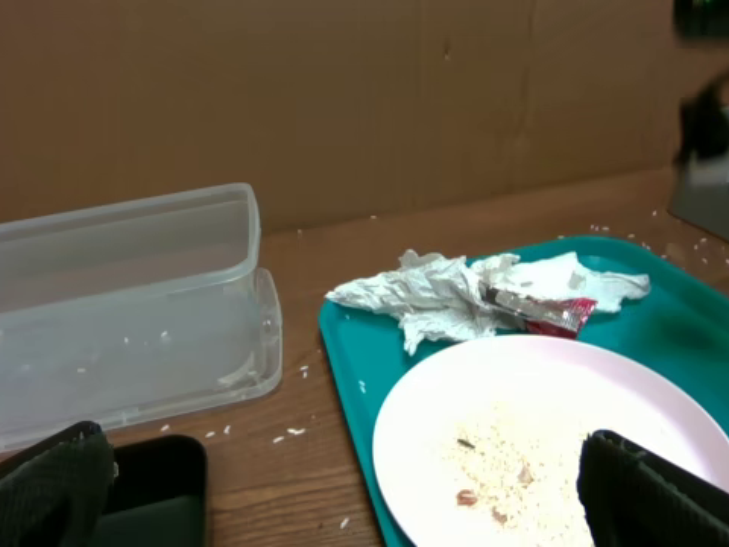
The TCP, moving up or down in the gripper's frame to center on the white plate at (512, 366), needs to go 5.0 inches down.
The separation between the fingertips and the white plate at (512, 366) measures 10.3 inches.
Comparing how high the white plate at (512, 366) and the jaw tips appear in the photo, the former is higher.
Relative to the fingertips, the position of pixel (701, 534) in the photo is lower.
